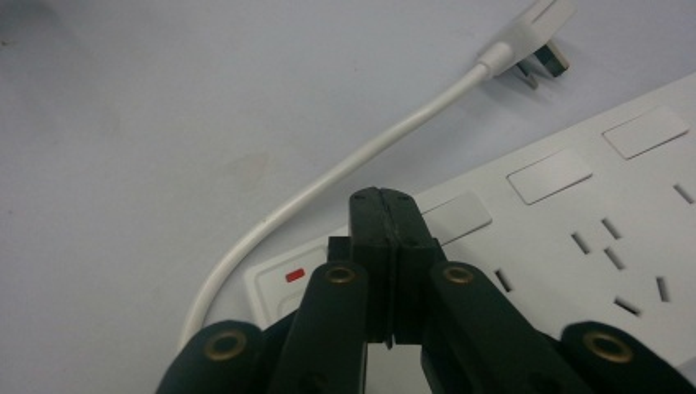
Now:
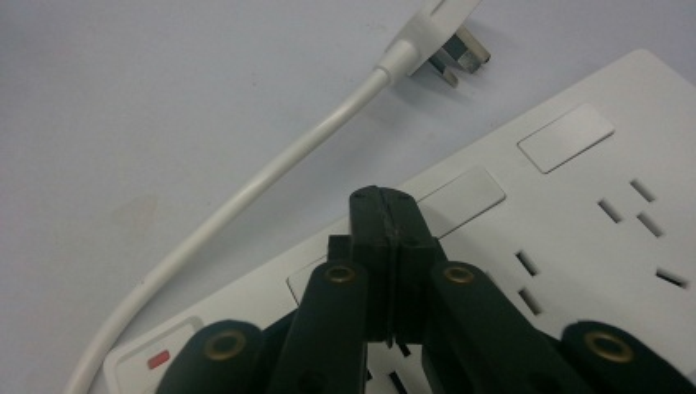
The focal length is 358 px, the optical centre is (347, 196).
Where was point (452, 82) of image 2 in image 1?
[533, 85]
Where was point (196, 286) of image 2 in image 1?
[303, 232]
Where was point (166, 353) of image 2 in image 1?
[301, 271]
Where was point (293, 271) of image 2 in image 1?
hidden
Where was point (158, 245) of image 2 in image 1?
[269, 195]
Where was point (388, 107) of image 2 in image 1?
[475, 101]
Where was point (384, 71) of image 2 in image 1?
[485, 66]
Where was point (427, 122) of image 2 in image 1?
[510, 116]
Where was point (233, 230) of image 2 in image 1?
[337, 189]
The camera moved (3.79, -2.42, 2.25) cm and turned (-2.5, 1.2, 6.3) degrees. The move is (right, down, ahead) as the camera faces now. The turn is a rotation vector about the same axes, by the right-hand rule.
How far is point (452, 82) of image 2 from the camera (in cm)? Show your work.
Match in image 1: (533, 85)
Lens distortion: small
With the camera's turn undone = (533, 85) rotated by (2.5, -1.2, -6.3) degrees = (512, 49)
Disparity in x = 512 − 452 = 60 px
Pixels from centre = 512 − 347 = 165 px
Depth = (focal length × move right − pixels from centre × move ahead) ÷ disparity = (358 × 3.79 − 165 × 2.25) ÷ 60 = (1356.82 − 371.25) ÷ 60 = 985.57 ÷ 60 = 16.4 cm
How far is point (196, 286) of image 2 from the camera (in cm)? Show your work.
Match in image 1: (303, 232)
Lens distortion: small
With the camera's turn undone = (303, 232) rotated by (2.5, -1.2, -6.3) degrees = (299, 221)
Disparity in x = 299 − 196 = 103 px
Pixels from centre = 299 − 347 = -48 px
Depth = (focal length × move right − pixels from centre × move ahead) ÷ disparity = (358 × 3.79 − (-48) × 2.25) ÷ 103 = (1356.82 − (-108)) ÷ 103 = 1464.82 ÷ 103 = 14.2 cm
